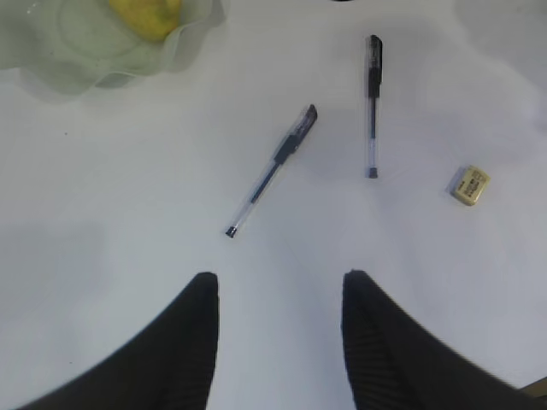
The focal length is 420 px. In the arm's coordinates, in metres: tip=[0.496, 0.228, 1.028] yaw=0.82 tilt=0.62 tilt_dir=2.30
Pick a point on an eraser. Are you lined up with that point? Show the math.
Eraser: pixel (469, 184)
Spot straight below the gripper: (256, 298)
Gap right in the image: about 0.196 m
Gap up in the image: about 0.106 m
Image right, in the arm's axes = (cos(yaw), sin(yaw)) = (cos(0.82), sin(0.82)) = (0.682, 0.731)
Image up, in the arm's axes = (-sin(yaw), cos(yaw)) = (-0.731, 0.682)
Move = gap right * image right + gap up * image up = 0.196 * (0.682, 0.731) + 0.106 * (-0.731, 0.682) = (0.056, 0.216) m
Target = tip + move = (0.496, 0.228) + (0.056, 0.216) = (0.552, 0.444) m
Distance to move = sqrt(0.056^2 + 0.216^2) = 0.223 m
Lined up (within 0.02 m)? 0.223 >= 0.02, so no
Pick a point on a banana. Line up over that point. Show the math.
Banana: pixel (147, 15)
Spot straight below the gripper: (256, 298)
Gap right in the image: about -0.104 m
Gap up in the image: about 0.243 m
Image right, in the arm's axes = (cos(yaw), sin(yaw)) = (cos(0.82), sin(0.82)) = (0.682, 0.731)
Image up, in the arm's axes = (-sin(yaw), cos(yaw)) = (-0.731, 0.682)
Move = gap right * image right + gap up * image up = -0.104 * (0.682, 0.731) + 0.243 * (-0.731, 0.682) = (-0.249, 0.090) m
Target = tip + move = (0.496, 0.228) + (-0.249, 0.090) = (0.247, 0.318) m
Distance to move = sqrt((-0.249)^2 + 0.090^2) = 0.265 m
Already lined up (within 0.02 m)? 0.265 >= 0.02, so no
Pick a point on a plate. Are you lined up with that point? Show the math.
Plate: pixel (51, 60)
Spot straight below the gripper: (256, 298)
Gap right in the image: about -0.201 m
Gap up in the image: about 0.220 m
Image right, in the arm's axes = (cos(yaw), sin(yaw)) = (cos(0.82), sin(0.82)) = (0.682, 0.731)
Image up, in the arm's axes = (-sin(yaw), cos(yaw)) = (-0.731, 0.682)
Move = gap right * image right + gap up * image up = -0.201 * (0.682, 0.731) + 0.220 * (-0.731, 0.682) = (-0.298, 0.003) m
Target = tip + move = (0.496, 0.228) + (-0.298, 0.003) = (0.198, 0.231) m
Distance to move = sqrt((-0.298)^2 + 0.003^2) = 0.298 m
Lined up (within 0.02 m)? 0.298 >= 0.02, so no
